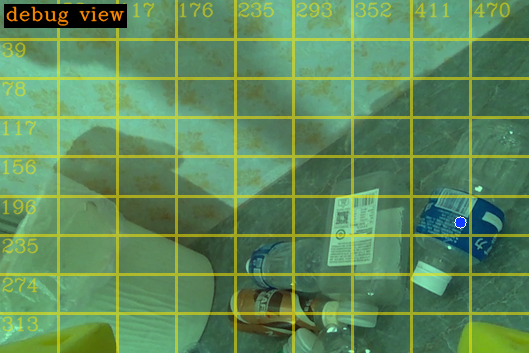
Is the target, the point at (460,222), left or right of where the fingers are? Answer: Right.
